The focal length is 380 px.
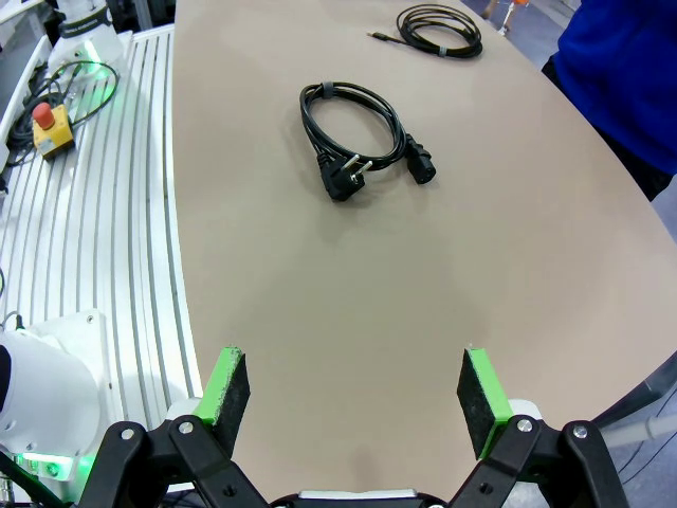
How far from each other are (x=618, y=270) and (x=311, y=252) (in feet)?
1.12

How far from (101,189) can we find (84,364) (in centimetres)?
29.9

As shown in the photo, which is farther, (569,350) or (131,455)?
(569,350)

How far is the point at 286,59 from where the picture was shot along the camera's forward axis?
486 millimetres

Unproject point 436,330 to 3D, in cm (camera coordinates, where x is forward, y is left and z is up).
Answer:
(30.9, -8.0, -5.5)

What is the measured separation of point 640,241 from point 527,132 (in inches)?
8.21

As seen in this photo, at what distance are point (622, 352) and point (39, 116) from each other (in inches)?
36.06

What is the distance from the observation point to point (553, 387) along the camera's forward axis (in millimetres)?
287

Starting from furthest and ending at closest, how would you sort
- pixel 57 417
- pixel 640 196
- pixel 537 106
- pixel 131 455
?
pixel 537 106
pixel 640 196
pixel 57 417
pixel 131 455

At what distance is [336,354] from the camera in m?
0.29

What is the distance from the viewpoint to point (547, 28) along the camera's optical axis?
2.87m

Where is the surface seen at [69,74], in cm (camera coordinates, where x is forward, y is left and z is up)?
(64.2, 62.2, 43.6)

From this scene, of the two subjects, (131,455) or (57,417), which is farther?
(57,417)

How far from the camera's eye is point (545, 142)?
17.46 inches

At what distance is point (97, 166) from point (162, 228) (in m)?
0.21

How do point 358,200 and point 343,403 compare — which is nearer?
point 343,403

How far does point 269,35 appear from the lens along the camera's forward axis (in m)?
0.53

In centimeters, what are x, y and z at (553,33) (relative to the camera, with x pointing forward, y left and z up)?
(282.9, -208.7, 225.3)

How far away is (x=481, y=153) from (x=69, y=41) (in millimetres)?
895

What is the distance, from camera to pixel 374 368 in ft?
0.95

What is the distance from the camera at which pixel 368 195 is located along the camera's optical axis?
372mm

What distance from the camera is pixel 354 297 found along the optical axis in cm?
31.8

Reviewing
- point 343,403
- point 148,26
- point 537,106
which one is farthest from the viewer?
point 148,26
